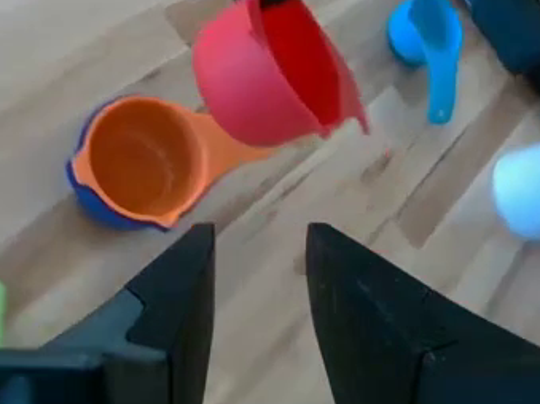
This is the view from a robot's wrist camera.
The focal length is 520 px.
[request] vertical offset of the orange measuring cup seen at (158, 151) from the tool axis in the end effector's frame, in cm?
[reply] Go 6.8 centimeters down.
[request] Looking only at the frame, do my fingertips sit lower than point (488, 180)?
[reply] Yes.
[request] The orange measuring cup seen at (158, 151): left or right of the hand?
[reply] The orange measuring cup seen at (158, 151)? left.
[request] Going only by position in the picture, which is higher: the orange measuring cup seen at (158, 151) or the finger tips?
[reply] The orange measuring cup seen at (158, 151) is higher in the picture.
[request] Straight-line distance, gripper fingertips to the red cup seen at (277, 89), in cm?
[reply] Looks like 11.6 centimeters.
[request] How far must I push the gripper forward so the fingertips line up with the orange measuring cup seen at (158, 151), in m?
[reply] About 0.256 meters, forward only.
